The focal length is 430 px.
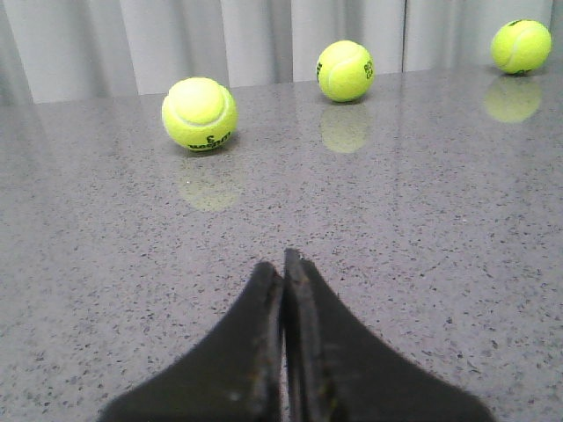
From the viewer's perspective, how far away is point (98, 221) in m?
0.319

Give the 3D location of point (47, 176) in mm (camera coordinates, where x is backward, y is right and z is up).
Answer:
(-411, -221, 14)

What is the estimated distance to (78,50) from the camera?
24.73 inches

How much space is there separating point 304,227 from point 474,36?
498 millimetres

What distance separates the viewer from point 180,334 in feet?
0.686

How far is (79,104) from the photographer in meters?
0.648

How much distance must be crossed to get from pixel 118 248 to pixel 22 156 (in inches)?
10.35

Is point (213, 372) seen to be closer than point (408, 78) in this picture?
Yes

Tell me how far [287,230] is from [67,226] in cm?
16.4

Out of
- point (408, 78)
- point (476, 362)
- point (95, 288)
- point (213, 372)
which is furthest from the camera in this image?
point (408, 78)

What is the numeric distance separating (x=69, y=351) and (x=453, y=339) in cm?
17.7

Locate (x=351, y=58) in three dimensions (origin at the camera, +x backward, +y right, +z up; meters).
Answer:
(-0.491, 0.078, 0.151)

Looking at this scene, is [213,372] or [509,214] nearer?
[213,372]

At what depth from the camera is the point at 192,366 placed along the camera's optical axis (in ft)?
0.218

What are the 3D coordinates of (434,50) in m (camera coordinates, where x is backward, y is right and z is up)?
(-0.629, 0.220, 0.204)

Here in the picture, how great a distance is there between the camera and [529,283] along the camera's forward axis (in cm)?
21.7

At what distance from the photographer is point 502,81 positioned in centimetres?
53.3

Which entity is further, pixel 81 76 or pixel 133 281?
pixel 81 76

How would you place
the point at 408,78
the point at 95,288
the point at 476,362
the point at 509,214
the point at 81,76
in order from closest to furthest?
the point at 476,362, the point at 95,288, the point at 509,214, the point at 408,78, the point at 81,76

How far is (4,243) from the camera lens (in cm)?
30.4

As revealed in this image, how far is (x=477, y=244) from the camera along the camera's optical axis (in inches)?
9.81

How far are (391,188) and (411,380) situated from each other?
0.265 meters

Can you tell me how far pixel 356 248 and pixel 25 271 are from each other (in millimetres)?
205
